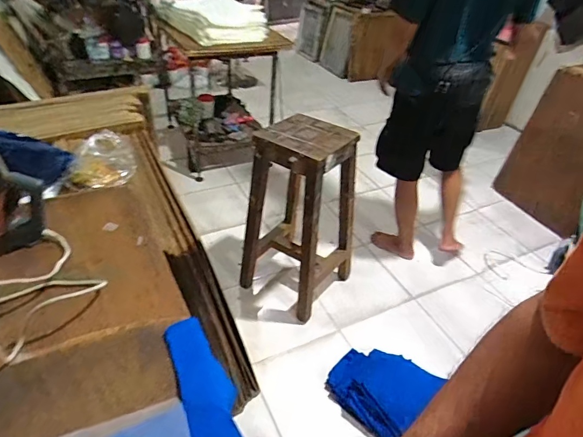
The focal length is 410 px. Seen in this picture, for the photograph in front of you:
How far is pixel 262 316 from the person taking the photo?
5.750ft

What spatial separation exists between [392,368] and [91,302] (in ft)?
3.529

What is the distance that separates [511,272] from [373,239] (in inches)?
28.14

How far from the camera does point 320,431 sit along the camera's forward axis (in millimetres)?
1399

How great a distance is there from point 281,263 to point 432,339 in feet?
2.508

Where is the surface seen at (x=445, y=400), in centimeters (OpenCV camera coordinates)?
(14.9, 17.5, 38.9)

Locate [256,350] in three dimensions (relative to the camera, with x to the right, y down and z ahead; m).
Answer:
(-0.133, 0.504, 1.566)

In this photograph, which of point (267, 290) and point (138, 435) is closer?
point (138, 435)

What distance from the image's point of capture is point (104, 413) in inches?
23.11

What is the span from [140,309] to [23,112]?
96.4 centimetres

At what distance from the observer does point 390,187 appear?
2.497 meters

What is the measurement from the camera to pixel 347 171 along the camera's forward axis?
4.982ft

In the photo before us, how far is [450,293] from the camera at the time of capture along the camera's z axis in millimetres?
1898

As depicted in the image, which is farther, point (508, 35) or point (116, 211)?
point (508, 35)

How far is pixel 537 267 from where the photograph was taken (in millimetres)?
2111

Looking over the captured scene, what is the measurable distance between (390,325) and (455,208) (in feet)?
3.441

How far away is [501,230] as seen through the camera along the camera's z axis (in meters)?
2.326

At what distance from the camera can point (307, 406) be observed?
57.76 inches

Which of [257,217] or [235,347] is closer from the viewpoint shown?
[235,347]

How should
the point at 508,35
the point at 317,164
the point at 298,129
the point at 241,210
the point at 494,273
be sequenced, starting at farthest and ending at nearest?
the point at 241,210 → the point at 494,273 → the point at 508,35 → the point at 298,129 → the point at 317,164

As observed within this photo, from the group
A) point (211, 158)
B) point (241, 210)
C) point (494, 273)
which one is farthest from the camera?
point (211, 158)

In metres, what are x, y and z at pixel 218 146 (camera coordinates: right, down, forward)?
(-0.438, -0.436, 2.477)

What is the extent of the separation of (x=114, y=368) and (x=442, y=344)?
1.362 m
